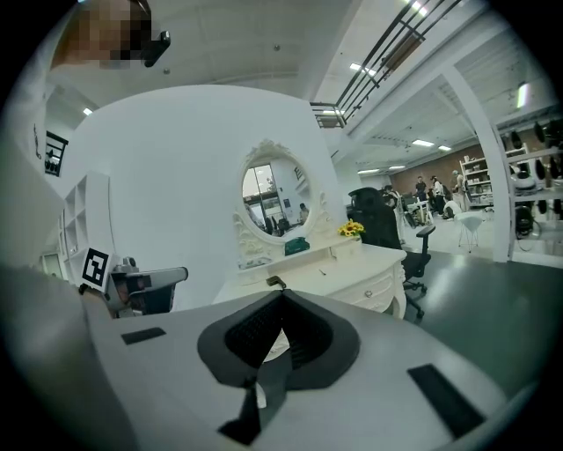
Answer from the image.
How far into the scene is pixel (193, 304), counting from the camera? 71.7 cm
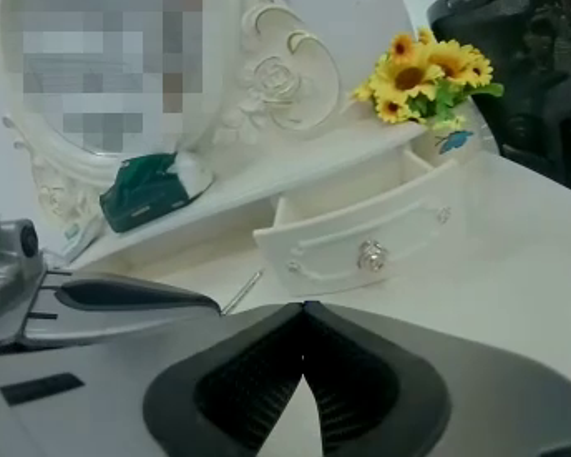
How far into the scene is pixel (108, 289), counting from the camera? 14.4 cm
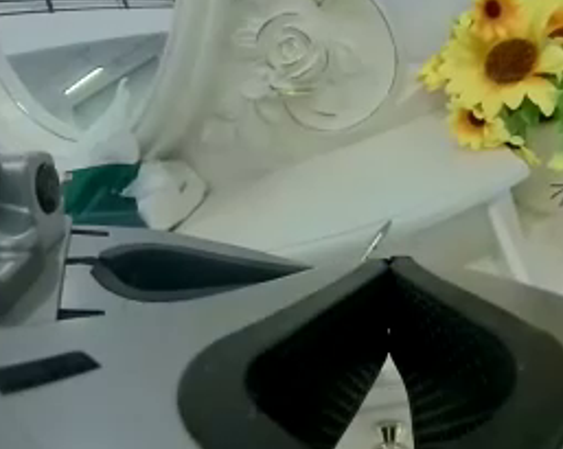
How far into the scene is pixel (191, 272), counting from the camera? 16.1 cm
